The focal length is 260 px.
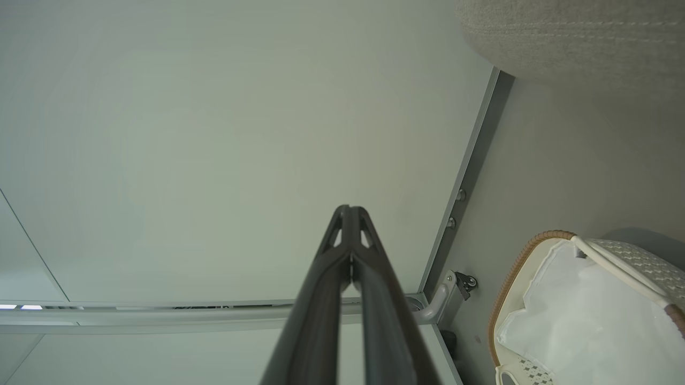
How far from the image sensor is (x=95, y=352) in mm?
657

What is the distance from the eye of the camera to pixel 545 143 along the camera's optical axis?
20.93 inches

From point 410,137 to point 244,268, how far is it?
2.001 feet

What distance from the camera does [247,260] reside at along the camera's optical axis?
77.7 centimetres

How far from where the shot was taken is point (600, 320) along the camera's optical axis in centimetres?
36.9

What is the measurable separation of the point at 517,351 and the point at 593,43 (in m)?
0.503

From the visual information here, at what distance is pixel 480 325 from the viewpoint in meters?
0.716

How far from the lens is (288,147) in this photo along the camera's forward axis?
2.056ft

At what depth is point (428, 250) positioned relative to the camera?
2.776 ft

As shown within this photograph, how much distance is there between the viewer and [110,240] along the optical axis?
683 mm

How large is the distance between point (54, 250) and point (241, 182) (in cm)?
55.8

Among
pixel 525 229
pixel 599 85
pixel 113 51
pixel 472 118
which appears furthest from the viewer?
pixel 472 118

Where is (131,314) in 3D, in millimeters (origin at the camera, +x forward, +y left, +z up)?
(754, 623, -365)

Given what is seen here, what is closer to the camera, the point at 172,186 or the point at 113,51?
the point at 113,51

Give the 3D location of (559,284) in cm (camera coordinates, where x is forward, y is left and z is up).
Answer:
(41.0, -35.0, -14.9)

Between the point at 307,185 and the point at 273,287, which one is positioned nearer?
the point at 307,185

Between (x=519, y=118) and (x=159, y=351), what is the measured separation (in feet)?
3.553

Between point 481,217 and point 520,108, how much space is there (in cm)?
29.5

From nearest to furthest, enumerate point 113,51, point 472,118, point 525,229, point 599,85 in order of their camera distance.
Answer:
point 599,85 < point 113,51 < point 525,229 < point 472,118

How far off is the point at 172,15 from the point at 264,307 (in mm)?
790

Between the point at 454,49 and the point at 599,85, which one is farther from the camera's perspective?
the point at 454,49

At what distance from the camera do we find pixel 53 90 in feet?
1.619

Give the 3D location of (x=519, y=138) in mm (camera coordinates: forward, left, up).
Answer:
(599, -410, 123)
